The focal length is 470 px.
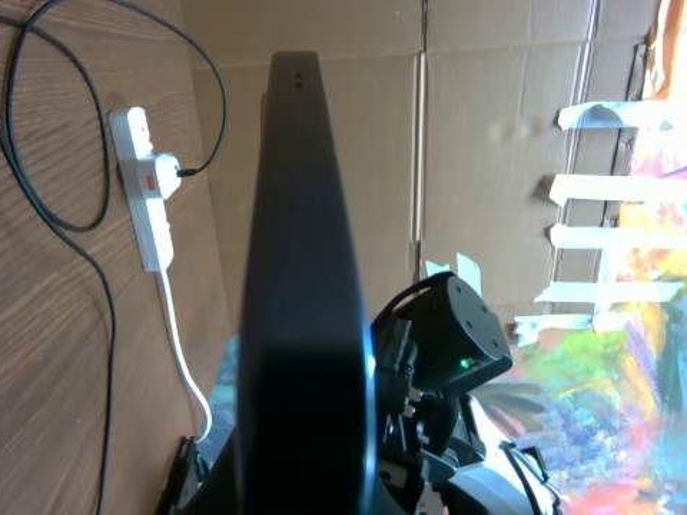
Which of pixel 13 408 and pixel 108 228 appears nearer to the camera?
pixel 13 408

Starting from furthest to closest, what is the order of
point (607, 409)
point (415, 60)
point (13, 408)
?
point (607, 409) → point (415, 60) → point (13, 408)

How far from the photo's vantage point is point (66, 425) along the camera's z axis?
0.395 metres

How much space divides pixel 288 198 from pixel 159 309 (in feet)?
2.021

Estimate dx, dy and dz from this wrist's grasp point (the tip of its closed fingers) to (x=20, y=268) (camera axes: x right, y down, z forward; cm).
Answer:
(-24.5, -2.6, 24.9)

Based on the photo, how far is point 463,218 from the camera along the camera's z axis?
1031 millimetres

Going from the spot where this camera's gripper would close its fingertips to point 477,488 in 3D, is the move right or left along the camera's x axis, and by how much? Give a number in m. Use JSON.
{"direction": "right", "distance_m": 0.103}

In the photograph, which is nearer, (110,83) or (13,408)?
(13,408)

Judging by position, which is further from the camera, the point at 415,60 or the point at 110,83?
the point at 415,60

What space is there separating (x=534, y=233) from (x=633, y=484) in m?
0.864

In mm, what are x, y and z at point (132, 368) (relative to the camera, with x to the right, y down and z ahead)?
(-253, 133, 536)

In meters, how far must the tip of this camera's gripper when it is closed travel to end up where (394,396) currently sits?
0.123

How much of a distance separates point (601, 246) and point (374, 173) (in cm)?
53.6

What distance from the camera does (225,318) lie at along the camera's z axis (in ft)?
3.440

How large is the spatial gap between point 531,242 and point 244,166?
0.648 meters

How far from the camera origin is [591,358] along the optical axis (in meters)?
1.196

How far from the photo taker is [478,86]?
927 millimetres

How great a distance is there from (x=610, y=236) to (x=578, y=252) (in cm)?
7.1

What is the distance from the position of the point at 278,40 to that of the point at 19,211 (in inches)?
25.89

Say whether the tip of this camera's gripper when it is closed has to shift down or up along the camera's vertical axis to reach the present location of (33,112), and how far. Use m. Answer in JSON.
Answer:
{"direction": "up", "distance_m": 0.158}

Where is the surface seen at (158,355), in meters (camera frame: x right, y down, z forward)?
(-0.257, 0.135, 0.622)

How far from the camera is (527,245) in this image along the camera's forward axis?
3.495 feet

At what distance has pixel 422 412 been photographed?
0.327m

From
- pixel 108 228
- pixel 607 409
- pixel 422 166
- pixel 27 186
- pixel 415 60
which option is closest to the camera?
pixel 27 186

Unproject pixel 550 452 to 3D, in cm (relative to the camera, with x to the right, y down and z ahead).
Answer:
(56.1, 53.4, 131.8)

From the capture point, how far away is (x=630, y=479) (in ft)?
4.505

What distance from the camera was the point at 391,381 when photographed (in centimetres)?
20.8
